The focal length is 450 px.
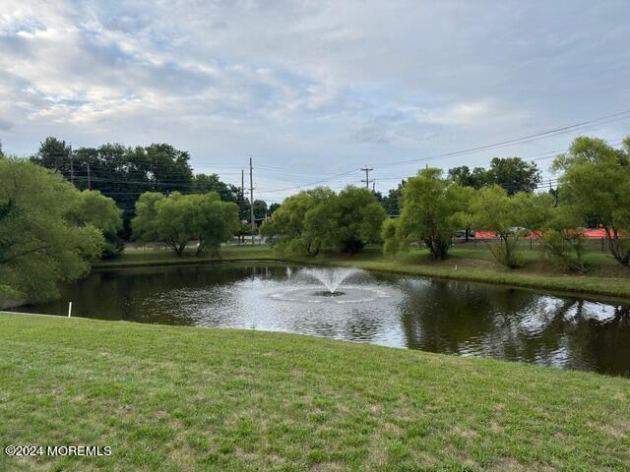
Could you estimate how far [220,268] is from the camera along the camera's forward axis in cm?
5072

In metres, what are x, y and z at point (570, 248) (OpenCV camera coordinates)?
(17.87, 0.86, 31.75)

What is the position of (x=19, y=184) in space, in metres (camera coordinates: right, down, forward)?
(-17.73, -3.10, 27.20)

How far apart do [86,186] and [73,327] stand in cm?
7322

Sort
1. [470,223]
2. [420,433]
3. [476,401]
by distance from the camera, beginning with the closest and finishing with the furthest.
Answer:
[420,433] < [476,401] < [470,223]

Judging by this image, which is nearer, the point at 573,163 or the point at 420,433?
the point at 420,433

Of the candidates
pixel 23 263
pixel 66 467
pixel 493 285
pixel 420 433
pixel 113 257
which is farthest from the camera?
pixel 113 257

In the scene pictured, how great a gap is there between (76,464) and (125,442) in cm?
53

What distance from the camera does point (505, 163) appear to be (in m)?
78.4

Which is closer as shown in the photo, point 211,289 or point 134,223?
point 211,289

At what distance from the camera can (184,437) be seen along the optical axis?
5.27 metres

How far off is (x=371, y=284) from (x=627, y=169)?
18.0 meters

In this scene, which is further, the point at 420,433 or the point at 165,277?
the point at 165,277

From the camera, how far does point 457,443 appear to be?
525 cm

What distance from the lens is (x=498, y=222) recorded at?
35375 millimetres

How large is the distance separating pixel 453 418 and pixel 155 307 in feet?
73.3

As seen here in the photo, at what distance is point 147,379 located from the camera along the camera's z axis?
288 inches

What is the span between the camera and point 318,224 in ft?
177

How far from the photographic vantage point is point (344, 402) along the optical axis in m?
6.49

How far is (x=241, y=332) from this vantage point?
43.9 feet

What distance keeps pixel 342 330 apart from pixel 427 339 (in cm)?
331

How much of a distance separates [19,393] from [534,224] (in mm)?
34094

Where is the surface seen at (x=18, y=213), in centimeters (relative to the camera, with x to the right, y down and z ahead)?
(-1761, -131, 2692)
